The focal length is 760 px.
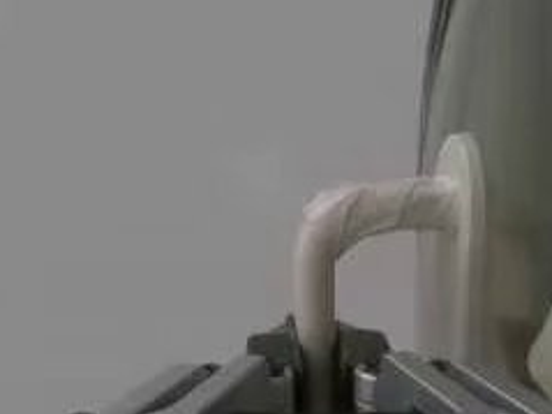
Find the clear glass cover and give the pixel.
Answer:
[525, 35]

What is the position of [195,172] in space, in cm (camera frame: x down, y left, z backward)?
(-2.5, 5.8, -54.0)

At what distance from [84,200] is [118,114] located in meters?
0.07

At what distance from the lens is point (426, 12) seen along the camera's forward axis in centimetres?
55.5

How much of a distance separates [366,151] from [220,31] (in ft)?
0.45

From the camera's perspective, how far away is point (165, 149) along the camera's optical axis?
0.54 meters

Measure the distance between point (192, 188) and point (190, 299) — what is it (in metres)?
0.08

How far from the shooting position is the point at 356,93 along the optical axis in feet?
1.80

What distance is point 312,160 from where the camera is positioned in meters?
0.54

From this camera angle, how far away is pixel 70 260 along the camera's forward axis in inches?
20.89

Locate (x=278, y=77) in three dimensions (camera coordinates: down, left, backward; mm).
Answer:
(-94, -1, -549)

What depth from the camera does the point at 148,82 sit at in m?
0.55

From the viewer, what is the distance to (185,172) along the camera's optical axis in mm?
540

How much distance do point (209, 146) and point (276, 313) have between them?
0.413 feet

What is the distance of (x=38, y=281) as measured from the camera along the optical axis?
1.732ft
